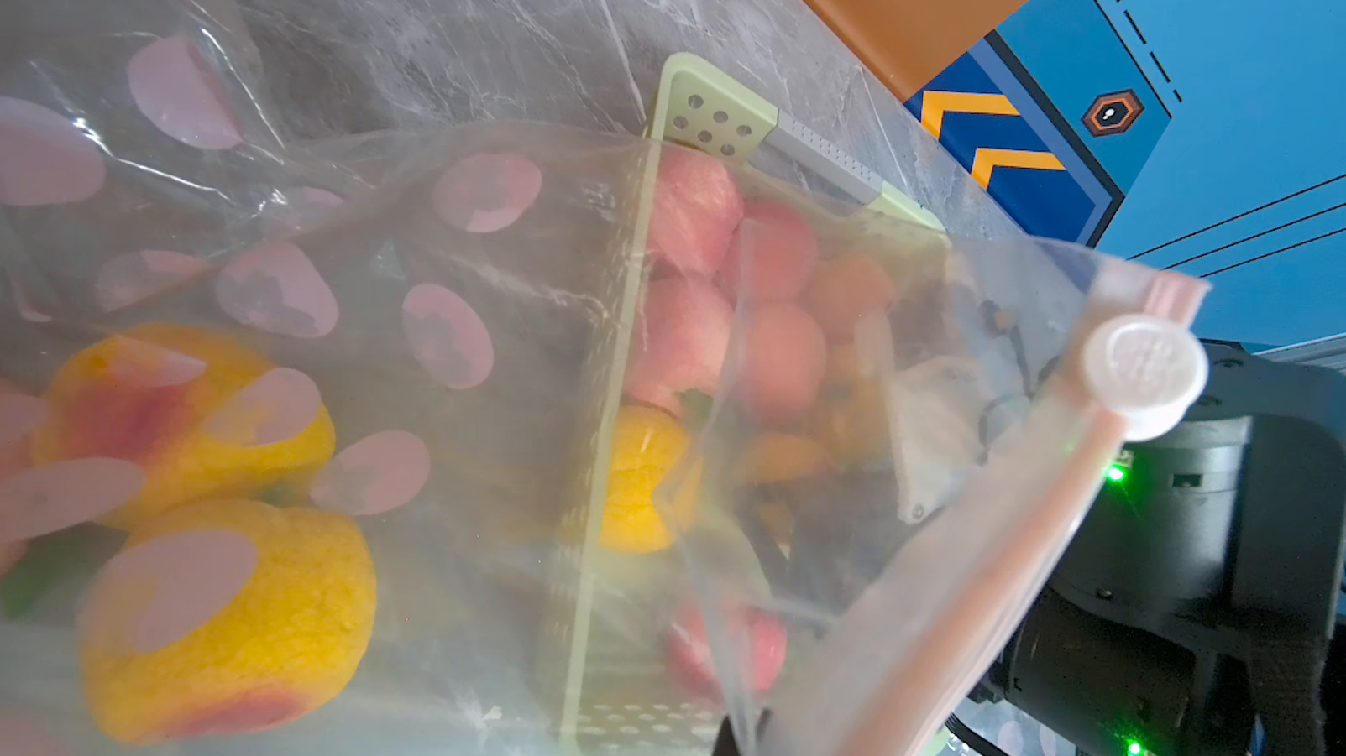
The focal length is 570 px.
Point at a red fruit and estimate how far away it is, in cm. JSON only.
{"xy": [698, 210], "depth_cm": 29.2}
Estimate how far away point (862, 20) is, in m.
0.492
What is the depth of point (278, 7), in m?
0.246
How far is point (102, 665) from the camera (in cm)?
16.1
